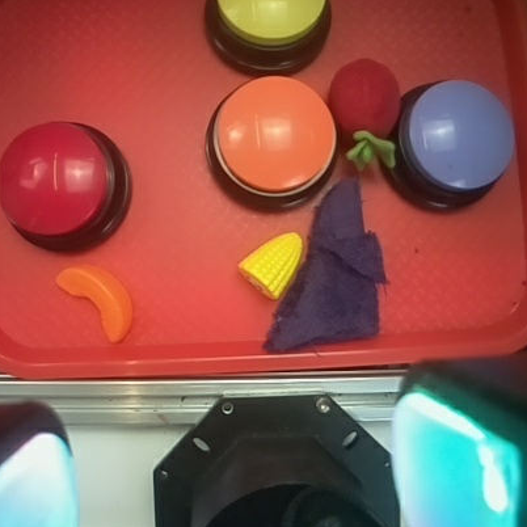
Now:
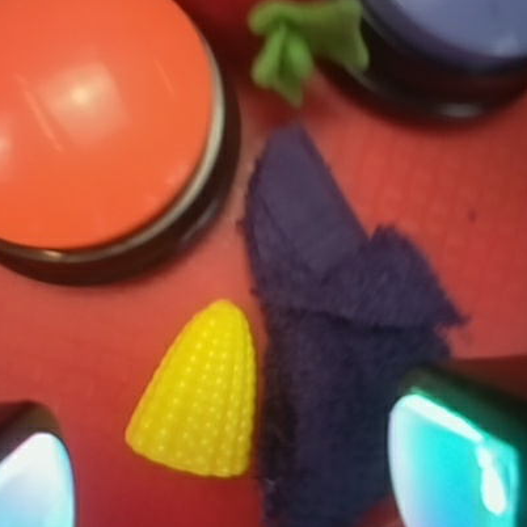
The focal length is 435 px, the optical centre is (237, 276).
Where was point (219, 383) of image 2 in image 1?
[281, 263]
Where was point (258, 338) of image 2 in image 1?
[303, 256]
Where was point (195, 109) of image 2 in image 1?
[320, 157]
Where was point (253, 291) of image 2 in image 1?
[309, 236]
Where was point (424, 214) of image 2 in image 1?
[395, 240]
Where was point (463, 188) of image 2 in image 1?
[418, 237]
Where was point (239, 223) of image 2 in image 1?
[315, 207]
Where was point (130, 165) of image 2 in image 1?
[288, 167]
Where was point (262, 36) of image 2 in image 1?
[356, 141]
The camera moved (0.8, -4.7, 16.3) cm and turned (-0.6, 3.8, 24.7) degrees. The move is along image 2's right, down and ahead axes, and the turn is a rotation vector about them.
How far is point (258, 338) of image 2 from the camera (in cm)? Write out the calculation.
Same point in image 1: (303, 256)
Lens distortion: small
With the camera's turn undone = (303, 256) rotated by (0.6, -3.8, -24.7) degrees = (259, 232)
Parallax in y = 232 - 338 = -106 px
Pixels from centre = 232 - 276 = -44 px
Depth = (focal length * move down - pixels from centre * move ahead) / parallax = (435 * (-4.7) - (-44) * 16.3) / (-106) = (-2044.5 - (-717.2)) / (-106) = -1327.3 / (-106) = 12.5 cm
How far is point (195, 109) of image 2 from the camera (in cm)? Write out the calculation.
Same point in image 1: (320, 157)
Lens distortion: small
With the camera's turn undone = (320, 157) rotated by (0.6, -3.8, -24.7) degrees = (234, 135)
Parallax in x = 234 - 195 = 39 px
Pixels from centre = 234 - 237 = -3 px
Depth = (focal length * move right - pixels from centre * move ahead) / parallax = (435 * 0.8 - (-3) * 16.3) / 39 = (348 - (-48.9)) / 39 = 396.9 / 39 = 10.2 cm
